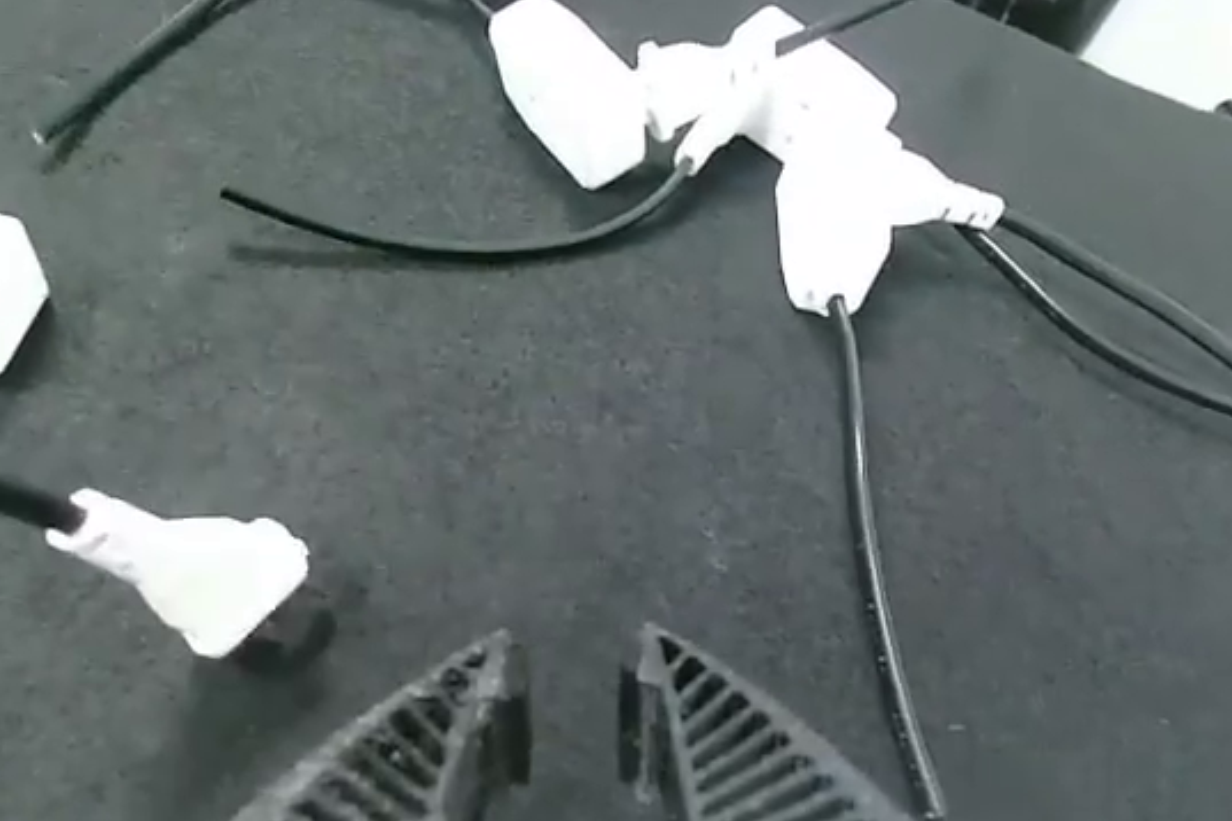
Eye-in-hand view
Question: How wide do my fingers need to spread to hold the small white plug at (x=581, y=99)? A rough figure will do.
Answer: 3 centimeters.

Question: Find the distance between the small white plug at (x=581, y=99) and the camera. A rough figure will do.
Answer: 26 centimeters.

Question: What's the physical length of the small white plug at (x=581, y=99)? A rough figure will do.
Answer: 5 centimeters.

